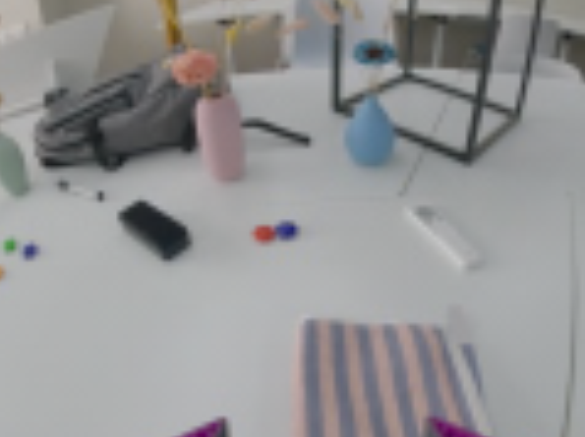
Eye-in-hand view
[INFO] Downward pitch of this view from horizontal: 38 deg
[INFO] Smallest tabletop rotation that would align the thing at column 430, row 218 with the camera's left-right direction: 66 deg
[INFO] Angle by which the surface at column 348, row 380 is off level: 3 deg
